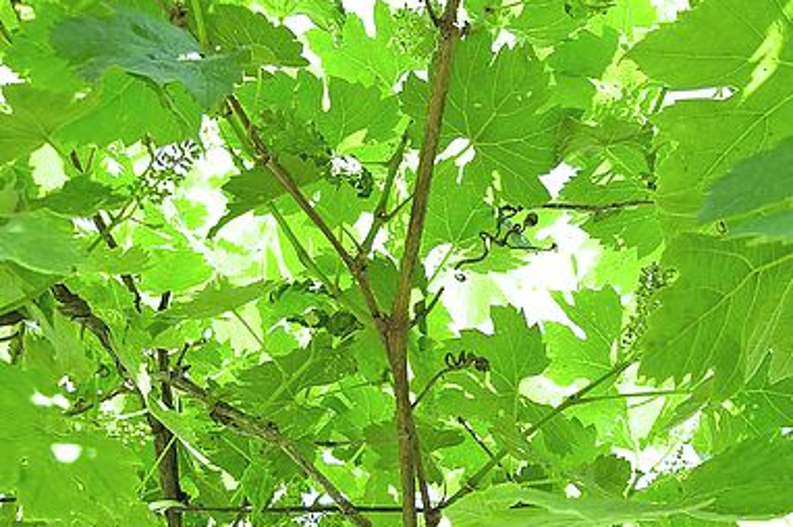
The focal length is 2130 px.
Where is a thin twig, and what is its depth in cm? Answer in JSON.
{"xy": [270, 438], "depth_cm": 140.7}
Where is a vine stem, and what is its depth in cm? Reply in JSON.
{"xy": [399, 355], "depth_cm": 129.9}
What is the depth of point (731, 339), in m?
1.18
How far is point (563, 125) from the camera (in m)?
1.42
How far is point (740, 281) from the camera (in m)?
1.16
